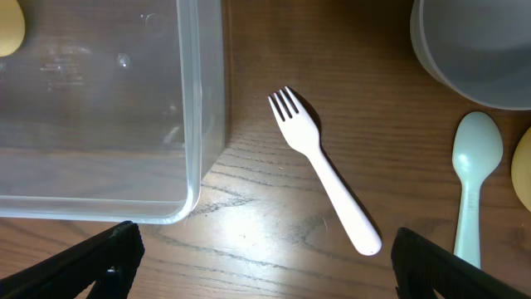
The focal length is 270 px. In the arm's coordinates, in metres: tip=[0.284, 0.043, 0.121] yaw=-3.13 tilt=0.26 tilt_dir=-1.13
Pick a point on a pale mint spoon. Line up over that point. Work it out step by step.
Pale mint spoon: pixel (478, 145)
Spot straight below the gripper: (281, 159)
Offset right in the picture ≈ 0.145 m
Offset up in the picture ≈ 0.017 m
Picture right, in the arm's axes = (cos(yaw), sin(yaw)) = (cos(-3.13), sin(-3.13)) = (-1.000, -0.012)
Picture up, in the arm's axes = (-sin(yaw), cos(yaw)) = (0.012, -1.000)
Move = offset right · picture right + offset up · picture up = 0.145 · (-1.000, -0.012) + 0.017 · (0.012, -1.000) = (-0.145, -0.019) m
Target = tip + move = (0.284, 0.043) + (-0.145, -0.019) = (0.139, 0.024) m
Distance to move = √((-0.145)² + (-0.019)²) = 0.146 m
Lined up to begin with (within 0.02 m)? 0.146 ≥ 0.02, so no
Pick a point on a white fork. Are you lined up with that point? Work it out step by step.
White fork: pixel (297, 125)
Spot straight below the gripper: (281, 159)
Offset right in the picture ≈ 0.012 m
Offset up in the picture ≈ 0.029 m
Picture right, in the arm's axes = (cos(yaw), sin(yaw)) = (cos(-3.13), sin(-3.13)) = (-1.000, -0.012)
Picture up, in the arm's axes = (-sin(yaw), cos(yaw)) = (0.012, -1.000)
Move = offset right · picture right + offset up · picture up = 0.012 · (-1.000, -0.012) + 0.029 · (0.012, -1.000) = (-0.012, -0.029) m
Target = tip + move = (0.284, 0.043) + (-0.012, -0.029) = (0.272, 0.014) m
Distance to move = √((-0.012)² + (-0.029)²) = 0.031 m
Lined up (within 0.02 m)? 0.031 ≥ 0.02, so no
